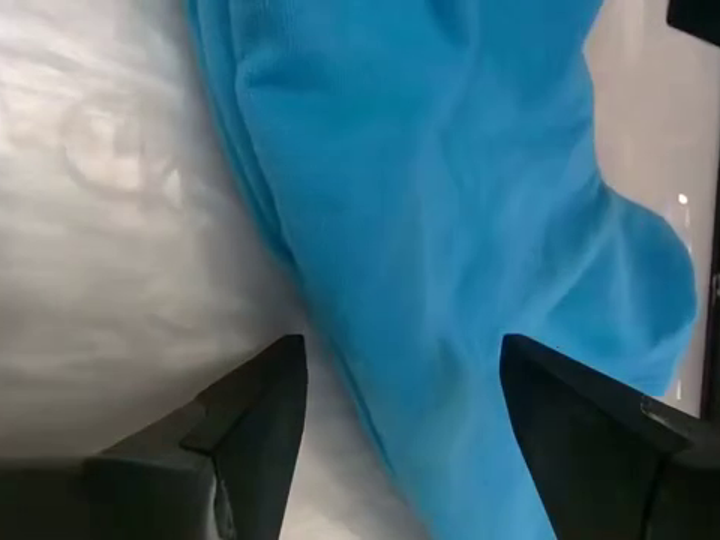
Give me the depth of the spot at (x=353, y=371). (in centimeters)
12.3
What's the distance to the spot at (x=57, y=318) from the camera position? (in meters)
0.084
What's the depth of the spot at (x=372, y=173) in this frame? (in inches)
4.6
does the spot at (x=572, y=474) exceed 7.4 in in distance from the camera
No
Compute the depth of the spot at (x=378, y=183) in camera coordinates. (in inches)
4.6
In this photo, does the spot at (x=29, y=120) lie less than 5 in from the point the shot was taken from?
Yes
